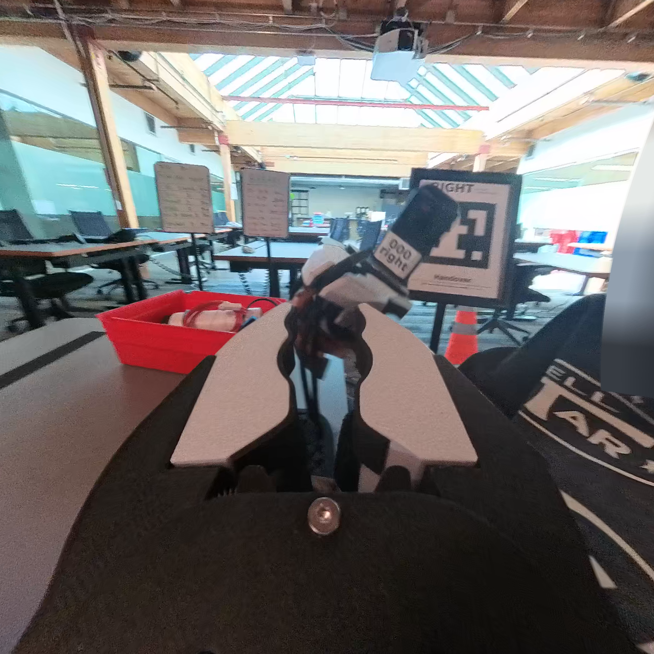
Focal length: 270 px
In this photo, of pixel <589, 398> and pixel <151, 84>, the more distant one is pixel <151, 84>.
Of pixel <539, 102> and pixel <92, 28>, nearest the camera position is pixel <92, 28>.
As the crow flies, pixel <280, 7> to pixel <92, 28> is 7.5 ft.
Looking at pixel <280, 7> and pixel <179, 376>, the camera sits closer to pixel <179, 376>.
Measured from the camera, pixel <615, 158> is 14.0 ft away.
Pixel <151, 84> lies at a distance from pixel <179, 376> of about 21.8 ft.
